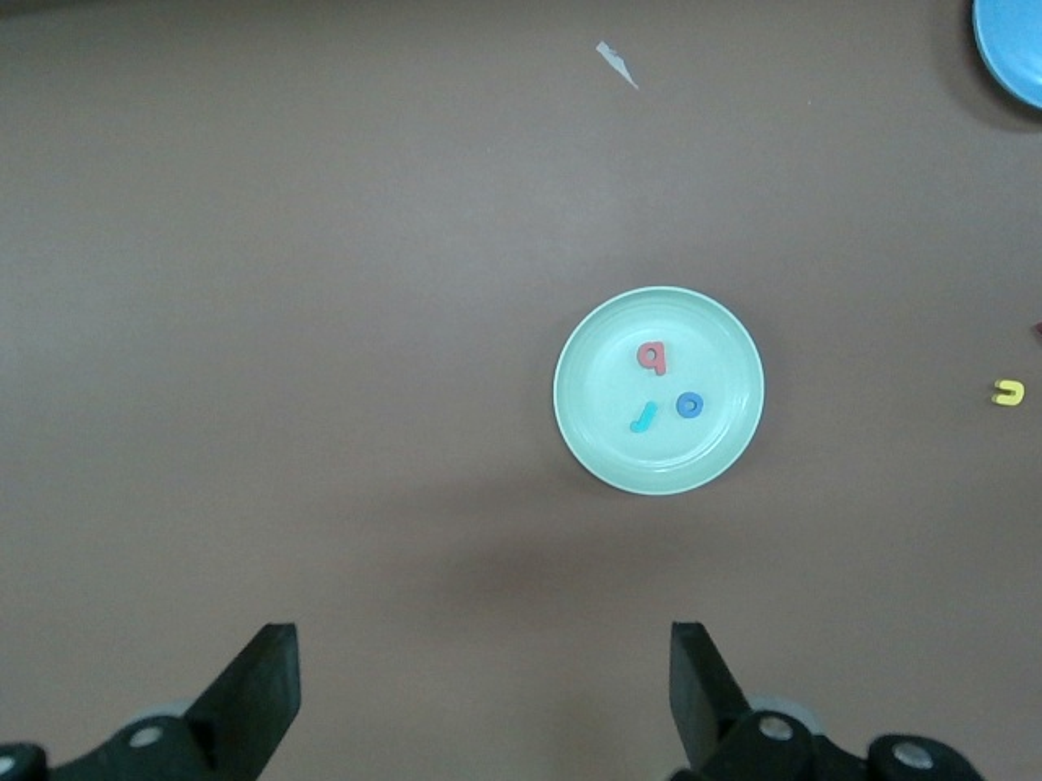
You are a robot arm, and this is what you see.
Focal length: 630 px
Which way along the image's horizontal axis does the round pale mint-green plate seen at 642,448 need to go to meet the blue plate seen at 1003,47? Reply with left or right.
Right

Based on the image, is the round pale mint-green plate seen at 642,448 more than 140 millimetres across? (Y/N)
Y

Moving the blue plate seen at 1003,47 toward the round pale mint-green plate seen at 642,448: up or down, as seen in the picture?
Down

